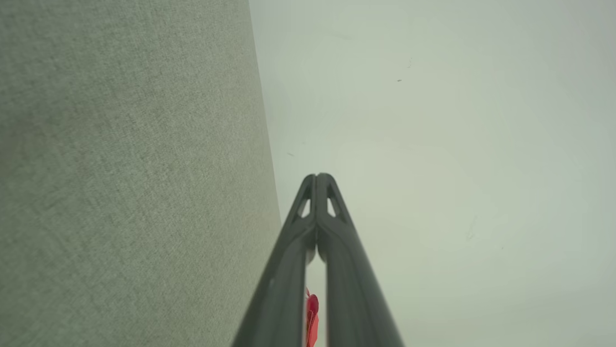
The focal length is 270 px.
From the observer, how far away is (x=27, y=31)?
11.1 centimetres

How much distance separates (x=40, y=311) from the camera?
0.119 meters

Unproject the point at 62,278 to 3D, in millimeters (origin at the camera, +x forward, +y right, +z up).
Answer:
(129, -121, -52)

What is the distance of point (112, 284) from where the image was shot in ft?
0.511

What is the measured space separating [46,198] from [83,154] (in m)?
0.028

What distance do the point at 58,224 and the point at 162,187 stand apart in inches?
2.81

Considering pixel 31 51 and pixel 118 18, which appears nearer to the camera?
pixel 31 51

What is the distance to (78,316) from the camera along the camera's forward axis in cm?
13.6

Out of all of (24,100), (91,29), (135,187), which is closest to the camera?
(24,100)

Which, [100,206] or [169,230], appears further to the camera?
[169,230]

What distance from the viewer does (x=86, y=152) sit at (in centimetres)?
14.0

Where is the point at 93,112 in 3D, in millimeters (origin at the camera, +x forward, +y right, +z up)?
(144, -116, 33)

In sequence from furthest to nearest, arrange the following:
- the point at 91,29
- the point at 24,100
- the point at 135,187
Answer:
the point at 135,187, the point at 91,29, the point at 24,100

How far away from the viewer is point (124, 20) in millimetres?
162

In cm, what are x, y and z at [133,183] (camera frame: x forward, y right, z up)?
(17.1, -11.1, -0.6)

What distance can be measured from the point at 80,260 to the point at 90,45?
4.51 inches

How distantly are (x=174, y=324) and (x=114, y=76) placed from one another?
186 millimetres

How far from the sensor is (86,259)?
0.141 metres

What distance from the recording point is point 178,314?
21.4cm

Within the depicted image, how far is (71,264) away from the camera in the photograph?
0.133 metres

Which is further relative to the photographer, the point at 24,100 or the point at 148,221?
the point at 148,221

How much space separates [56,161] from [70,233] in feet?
0.120

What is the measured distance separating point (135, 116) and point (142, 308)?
0.128 m
